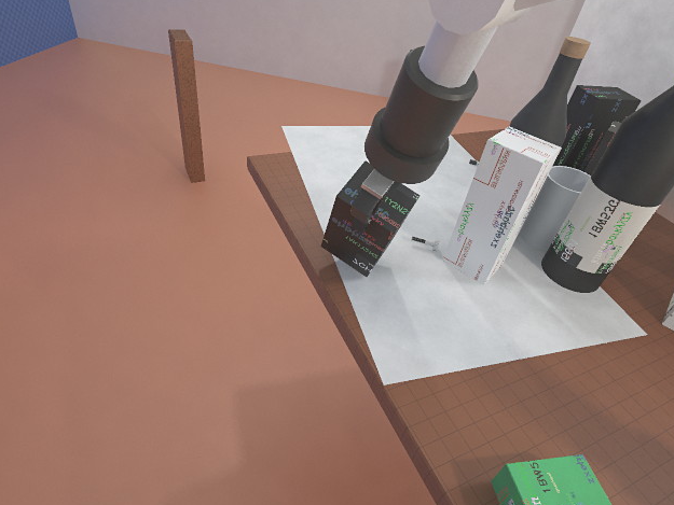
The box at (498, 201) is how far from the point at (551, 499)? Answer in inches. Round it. Approximately 13 inches
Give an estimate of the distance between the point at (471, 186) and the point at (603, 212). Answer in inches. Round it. Approximately 7 inches
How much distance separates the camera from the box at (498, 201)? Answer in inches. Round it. Approximately 21 inches
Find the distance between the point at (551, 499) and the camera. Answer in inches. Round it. Approximately 14 inches
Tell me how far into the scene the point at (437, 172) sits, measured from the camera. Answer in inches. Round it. Approximately 34 inches
